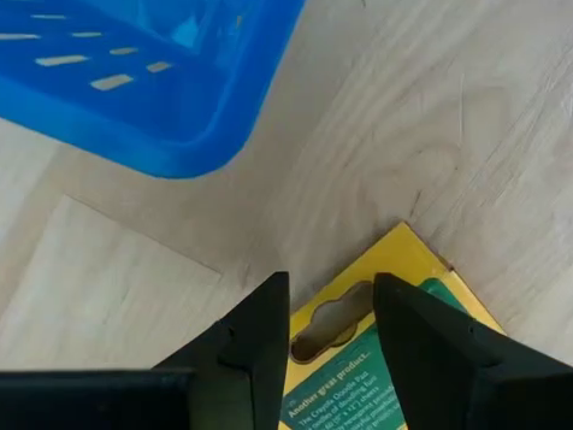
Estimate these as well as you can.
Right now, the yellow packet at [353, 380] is 3.1 centimetres from the gripper tips.
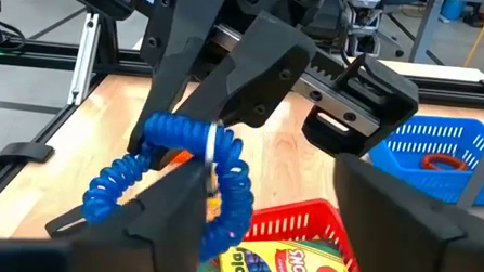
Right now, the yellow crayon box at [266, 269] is 18.1 centimetres from the gripper tips.
